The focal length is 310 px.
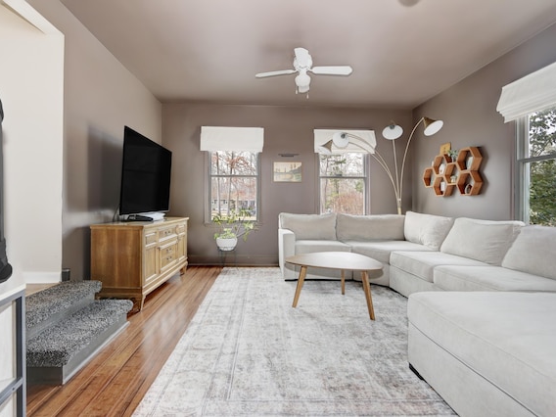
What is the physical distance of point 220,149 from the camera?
493 cm

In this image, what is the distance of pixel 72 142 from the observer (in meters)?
2.70

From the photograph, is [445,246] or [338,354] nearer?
[338,354]

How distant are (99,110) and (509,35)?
4.07m

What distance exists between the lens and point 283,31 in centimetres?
285

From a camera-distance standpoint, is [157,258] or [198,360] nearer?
[198,360]

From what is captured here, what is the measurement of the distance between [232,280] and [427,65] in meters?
3.49

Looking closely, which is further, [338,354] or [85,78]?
[85,78]

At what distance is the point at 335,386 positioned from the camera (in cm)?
167

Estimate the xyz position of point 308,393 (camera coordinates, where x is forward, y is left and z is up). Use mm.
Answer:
(1601, -158, -954)

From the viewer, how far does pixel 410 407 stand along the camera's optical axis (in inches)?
59.2

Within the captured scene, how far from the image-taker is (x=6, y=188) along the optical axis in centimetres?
246

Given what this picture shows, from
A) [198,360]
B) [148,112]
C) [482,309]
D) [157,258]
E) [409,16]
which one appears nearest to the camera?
[482,309]

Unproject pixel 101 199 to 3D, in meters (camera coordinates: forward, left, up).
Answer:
(3.18, 1.85, 0.10)

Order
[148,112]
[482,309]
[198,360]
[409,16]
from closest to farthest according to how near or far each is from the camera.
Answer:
1. [482,309]
2. [198,360]
3. [409,16]
4. [148,112]

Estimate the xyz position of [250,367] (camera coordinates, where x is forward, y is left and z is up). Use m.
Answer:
(1.84, 0.17, -0.95)

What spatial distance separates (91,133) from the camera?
298cm

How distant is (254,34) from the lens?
9.52ft

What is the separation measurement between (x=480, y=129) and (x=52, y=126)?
4441mm

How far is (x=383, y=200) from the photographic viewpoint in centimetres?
527

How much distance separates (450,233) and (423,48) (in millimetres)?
1980

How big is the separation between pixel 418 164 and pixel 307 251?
260cm

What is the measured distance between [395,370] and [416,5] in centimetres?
270
